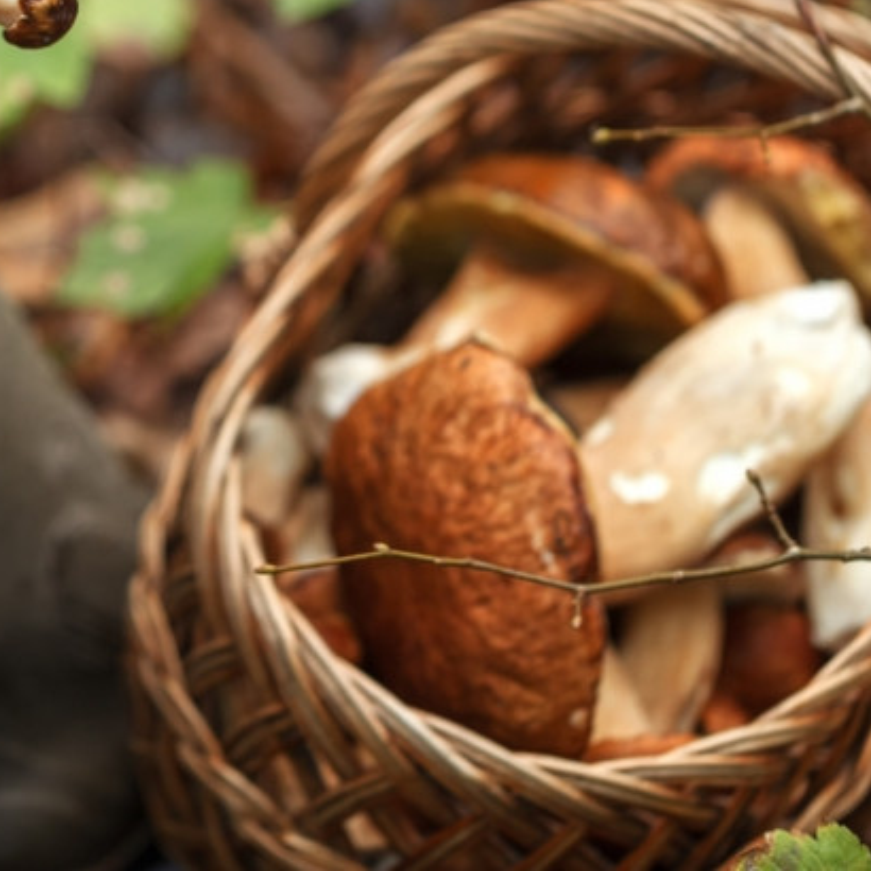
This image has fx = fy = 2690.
Say the depth of the surface at (330, 215).
34.5 in.

Say the depth of the brown mushroom cap at (472, 506).
30.6 in.

Say the depth of the mushroom in basket at (570, 500).
30.4 in.

Say the depth of the surface at (485, 391).
31.0 in.

Say the depth of the surface at (710, 474).
32.5 in.

Say the depth of the surface at (761, 43).
32.7 in.

In the actual world, the brown mushroom cap at (472, 506) is how far from the mushroom in basket at (570, 500)?
1.1 in.

